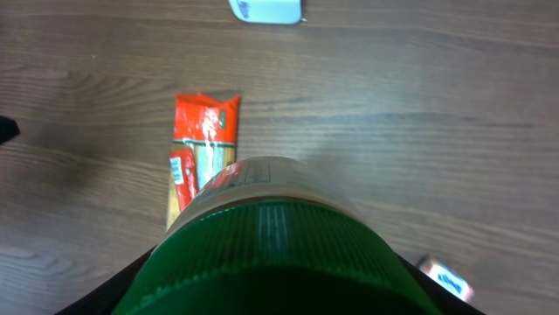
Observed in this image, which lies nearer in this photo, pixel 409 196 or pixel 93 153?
pixel 409 196

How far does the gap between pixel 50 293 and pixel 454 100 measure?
63.0cm

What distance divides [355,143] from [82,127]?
1.317 ft

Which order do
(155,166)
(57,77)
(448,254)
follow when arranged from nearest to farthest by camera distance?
(448,254) → (155,166) → (57,77)

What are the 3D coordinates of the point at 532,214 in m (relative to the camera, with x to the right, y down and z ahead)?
(0.290, 0.066, 0.319)

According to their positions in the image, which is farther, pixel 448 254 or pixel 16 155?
pixel 16 155

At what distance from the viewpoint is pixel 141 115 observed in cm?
40.9

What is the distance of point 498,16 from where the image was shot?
33.1 cm

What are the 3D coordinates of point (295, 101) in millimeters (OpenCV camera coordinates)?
(24, -71, 370)

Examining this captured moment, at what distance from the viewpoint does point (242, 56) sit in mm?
385

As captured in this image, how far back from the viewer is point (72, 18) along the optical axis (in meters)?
0.436

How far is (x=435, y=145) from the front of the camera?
0.339m

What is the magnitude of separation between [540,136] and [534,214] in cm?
8.9

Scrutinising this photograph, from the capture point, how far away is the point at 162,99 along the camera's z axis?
404 millimetres

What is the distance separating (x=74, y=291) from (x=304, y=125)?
420 millimetres

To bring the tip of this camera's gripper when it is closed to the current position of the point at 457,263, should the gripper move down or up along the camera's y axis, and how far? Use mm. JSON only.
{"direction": "down", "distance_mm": 91}

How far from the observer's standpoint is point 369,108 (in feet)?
1.161

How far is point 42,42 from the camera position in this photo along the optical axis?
1.458 ft

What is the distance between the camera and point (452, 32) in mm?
339

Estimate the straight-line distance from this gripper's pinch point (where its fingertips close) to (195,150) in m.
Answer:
0.280

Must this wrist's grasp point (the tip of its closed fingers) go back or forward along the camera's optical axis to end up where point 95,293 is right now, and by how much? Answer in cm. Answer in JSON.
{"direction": "back", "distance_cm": 3.3}

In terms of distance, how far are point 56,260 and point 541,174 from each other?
2.165 ft

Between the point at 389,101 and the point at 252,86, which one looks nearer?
the point at 389,101

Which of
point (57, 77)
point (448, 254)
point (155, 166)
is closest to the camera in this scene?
point (448, 254)

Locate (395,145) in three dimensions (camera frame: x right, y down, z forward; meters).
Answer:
(0.145, -0.013, 0.347)

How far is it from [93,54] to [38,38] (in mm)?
105

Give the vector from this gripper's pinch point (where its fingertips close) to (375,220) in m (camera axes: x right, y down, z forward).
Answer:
(0.121, 0.045, 0.254)
